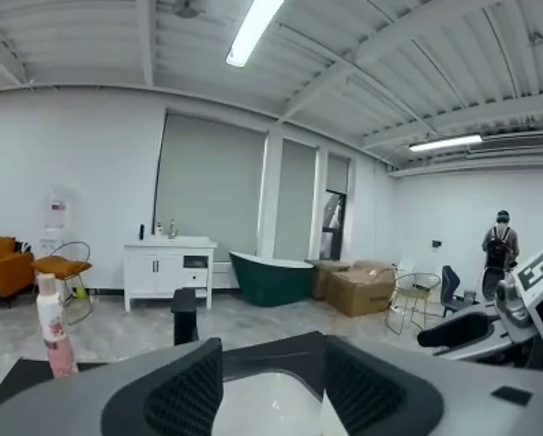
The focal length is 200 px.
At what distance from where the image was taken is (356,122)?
311.3cm

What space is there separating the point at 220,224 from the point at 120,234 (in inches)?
52.22

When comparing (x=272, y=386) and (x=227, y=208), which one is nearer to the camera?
(x=272, y=386)

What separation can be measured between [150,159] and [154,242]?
1133mm

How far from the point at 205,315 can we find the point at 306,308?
1288 mm

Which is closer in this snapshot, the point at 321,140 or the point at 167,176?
the point at 167,176

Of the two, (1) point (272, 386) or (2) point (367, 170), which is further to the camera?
(2) point (367, 170)

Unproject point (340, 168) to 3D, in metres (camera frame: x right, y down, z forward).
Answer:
(1.346, -0.982, 3.923)

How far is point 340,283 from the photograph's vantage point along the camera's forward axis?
257.2 cm

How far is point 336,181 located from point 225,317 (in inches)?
122.52

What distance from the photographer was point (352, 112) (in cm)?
286.9

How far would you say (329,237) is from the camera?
13.154 feet

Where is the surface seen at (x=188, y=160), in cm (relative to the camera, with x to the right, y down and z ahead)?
(-112.9, -80.4, 270.9)

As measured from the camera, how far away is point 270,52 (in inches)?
75.07

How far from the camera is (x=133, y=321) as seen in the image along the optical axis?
1.633 m

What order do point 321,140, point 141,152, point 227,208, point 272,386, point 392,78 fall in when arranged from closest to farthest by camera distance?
point 272,386
point 392,78
point 141,152
point 227,208
point 321,140

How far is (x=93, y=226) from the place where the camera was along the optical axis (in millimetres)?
2060

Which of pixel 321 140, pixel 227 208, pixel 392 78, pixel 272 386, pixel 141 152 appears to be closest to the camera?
pixel 272 386

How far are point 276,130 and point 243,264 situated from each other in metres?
2.151

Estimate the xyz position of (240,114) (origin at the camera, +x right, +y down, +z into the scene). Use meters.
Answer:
(-0.453, -1.557, 2.934)

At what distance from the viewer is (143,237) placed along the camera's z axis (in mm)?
2293

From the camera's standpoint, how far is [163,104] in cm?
244.8

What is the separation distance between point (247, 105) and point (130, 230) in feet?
7.388
